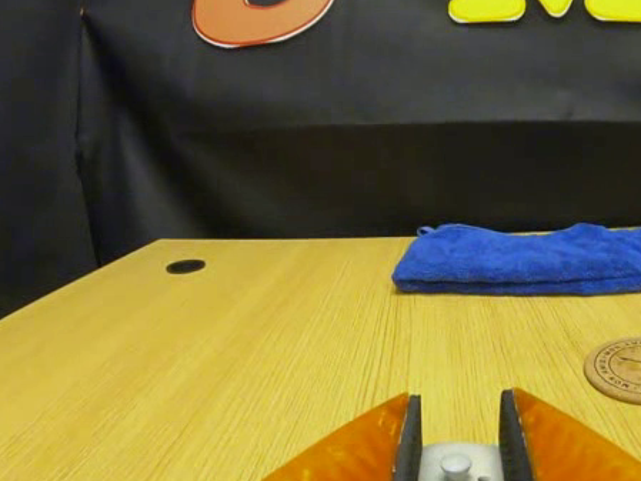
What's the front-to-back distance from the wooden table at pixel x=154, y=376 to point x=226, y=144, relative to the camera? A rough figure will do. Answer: 15 inches
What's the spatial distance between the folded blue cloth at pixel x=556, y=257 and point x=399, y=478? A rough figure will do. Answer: 15 inches
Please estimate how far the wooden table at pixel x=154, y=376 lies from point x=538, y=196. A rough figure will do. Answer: 21 inches
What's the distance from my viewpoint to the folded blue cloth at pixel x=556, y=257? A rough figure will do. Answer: 16 inches
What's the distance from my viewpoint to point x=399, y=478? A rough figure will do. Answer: 4 inches
